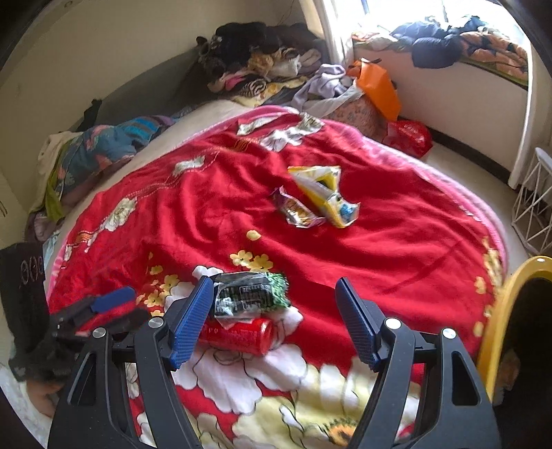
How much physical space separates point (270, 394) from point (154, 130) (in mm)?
1618

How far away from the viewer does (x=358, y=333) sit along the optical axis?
0.082m

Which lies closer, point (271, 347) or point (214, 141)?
point (271, 347)

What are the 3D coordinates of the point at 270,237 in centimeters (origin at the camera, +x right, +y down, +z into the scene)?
(-0.5, 1.3, 25.4)

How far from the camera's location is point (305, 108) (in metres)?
1.272

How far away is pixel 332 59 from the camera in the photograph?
1.282m

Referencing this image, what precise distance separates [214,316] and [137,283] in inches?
7.77

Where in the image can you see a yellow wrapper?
[323, 195]

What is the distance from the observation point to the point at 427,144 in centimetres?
106.9

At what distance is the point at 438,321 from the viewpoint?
13.3cm

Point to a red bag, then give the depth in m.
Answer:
(409, 136), 1.071 m

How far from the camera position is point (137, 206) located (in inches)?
17.66

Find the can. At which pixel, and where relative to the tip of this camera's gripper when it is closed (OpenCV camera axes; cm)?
[238, 335], offset (-3.1, 5.3, 2.8)

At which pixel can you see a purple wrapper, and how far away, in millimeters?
[297,212], 266 millimeters

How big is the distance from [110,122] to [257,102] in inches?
57.96

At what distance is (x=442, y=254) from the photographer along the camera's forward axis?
173mm

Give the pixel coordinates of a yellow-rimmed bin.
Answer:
(500, 311)

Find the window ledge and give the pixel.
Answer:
(499,74)

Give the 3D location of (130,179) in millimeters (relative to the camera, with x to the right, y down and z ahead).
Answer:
(-494, -163, 593)

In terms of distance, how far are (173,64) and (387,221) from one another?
2303 mm

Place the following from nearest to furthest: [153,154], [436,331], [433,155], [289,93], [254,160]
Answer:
[436,331]
[254,160]
[153,154]
[433,155]
[289,93]

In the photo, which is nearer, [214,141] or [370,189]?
[370,189]

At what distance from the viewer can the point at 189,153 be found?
58.4cm
